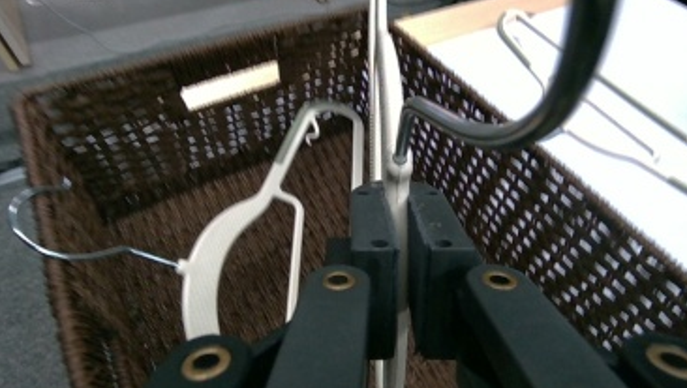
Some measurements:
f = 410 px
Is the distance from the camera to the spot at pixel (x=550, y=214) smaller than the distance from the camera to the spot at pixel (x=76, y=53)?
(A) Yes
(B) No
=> A
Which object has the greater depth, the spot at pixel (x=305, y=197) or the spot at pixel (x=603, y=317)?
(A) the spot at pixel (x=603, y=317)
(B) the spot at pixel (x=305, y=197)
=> B
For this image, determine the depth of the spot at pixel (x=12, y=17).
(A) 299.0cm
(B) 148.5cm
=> B
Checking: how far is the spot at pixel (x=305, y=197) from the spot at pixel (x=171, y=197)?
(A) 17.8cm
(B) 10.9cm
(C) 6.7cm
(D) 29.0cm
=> B
